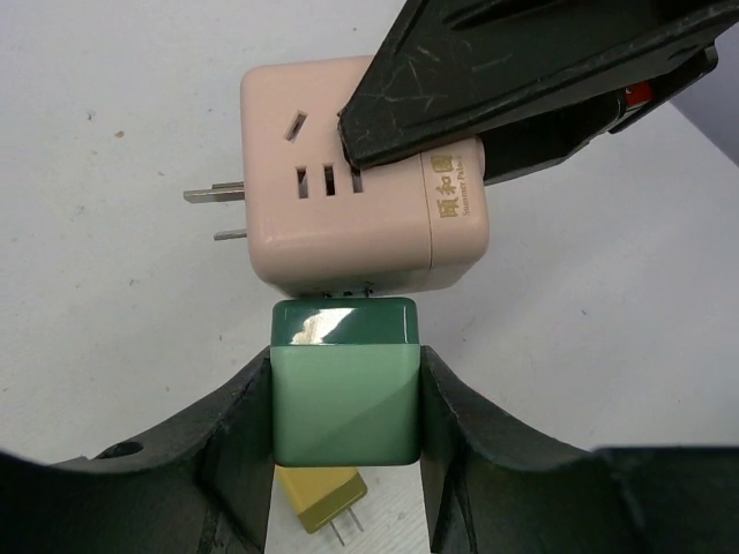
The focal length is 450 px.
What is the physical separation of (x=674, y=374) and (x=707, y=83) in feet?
1.25

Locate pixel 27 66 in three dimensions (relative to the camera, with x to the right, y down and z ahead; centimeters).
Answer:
(-27.0, -16.6, 34.4)

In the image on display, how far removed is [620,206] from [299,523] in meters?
0.39

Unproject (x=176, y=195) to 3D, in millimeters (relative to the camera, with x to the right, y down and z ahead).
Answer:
(-148, -63, 329)

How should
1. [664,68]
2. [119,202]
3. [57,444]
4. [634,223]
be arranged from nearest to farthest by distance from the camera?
[664,68], [57,444], [119,202], [634,223]

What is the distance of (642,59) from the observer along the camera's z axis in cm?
9.2

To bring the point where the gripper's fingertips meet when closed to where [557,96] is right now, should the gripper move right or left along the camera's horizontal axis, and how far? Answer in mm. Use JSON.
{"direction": "right", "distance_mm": 47}

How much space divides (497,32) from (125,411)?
0.28 meters

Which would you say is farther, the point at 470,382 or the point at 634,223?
the point at 634,223

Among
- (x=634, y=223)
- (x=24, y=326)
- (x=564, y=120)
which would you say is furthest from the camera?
(x=634, y=223)

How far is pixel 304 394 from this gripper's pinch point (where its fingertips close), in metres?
0.03

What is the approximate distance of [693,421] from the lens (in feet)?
1.16

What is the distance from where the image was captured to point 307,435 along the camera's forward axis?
0.12 m

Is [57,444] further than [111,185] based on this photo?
No

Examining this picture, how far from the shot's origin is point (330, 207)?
0.10 metres

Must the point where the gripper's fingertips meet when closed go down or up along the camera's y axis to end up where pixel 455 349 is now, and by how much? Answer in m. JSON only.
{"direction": "down", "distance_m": 0.026}

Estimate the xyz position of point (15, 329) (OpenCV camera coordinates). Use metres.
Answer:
(-0.220, 0.030, 0.271)

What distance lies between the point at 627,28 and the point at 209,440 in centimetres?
11.6

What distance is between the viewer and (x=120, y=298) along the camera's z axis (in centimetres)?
29.2

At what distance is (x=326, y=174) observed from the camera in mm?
105

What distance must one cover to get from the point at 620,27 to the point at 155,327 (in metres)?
0.29

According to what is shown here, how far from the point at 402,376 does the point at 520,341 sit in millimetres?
248

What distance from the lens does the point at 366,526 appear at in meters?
0.27

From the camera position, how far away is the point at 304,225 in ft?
0.34

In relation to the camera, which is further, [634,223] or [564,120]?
[634,223]

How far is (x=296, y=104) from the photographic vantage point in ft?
0.35

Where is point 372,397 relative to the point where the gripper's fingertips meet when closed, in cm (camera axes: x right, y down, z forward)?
(0.7, 0.7, -2.9)
